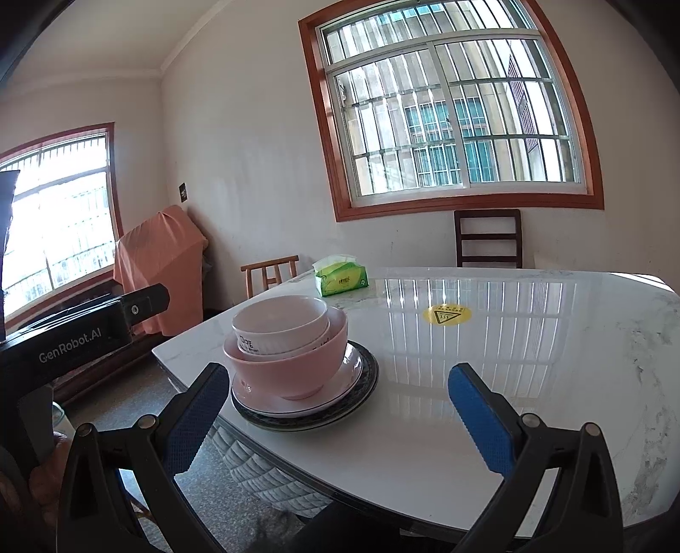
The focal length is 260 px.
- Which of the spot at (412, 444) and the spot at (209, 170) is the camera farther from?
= spot at (209, 170)
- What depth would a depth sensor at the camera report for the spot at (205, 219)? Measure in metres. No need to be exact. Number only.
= 2.3
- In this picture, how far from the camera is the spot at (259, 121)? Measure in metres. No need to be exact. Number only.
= 1.6
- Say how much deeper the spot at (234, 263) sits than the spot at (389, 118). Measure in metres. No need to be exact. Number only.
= 0.9
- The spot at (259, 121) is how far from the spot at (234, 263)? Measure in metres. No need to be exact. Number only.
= 1.2
